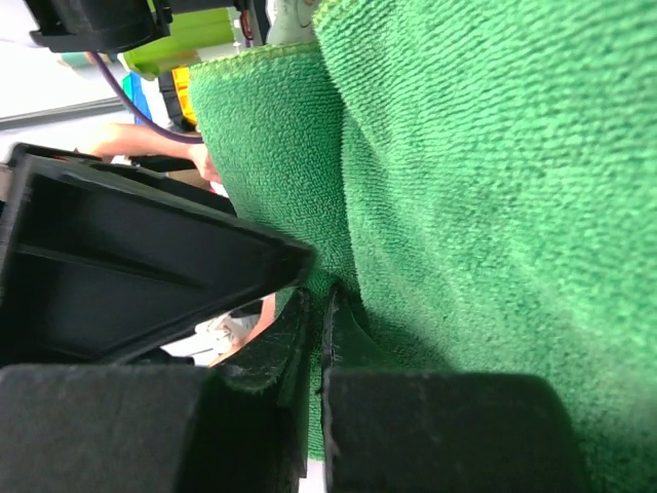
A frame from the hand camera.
3D dist the point at 113,350 to the point at 213,21: 1011 millimeters
3D dist the point at 223,39 to the point at 496,306: 1080 millimeters
3D dist the point at 481,175 to the point at 500,165: 5 millimeters
distance to the point at 223,39 minus distance to the point at 481,175: 908 millimeters
the point at 113,350 z distance from camera: 126 millimeters
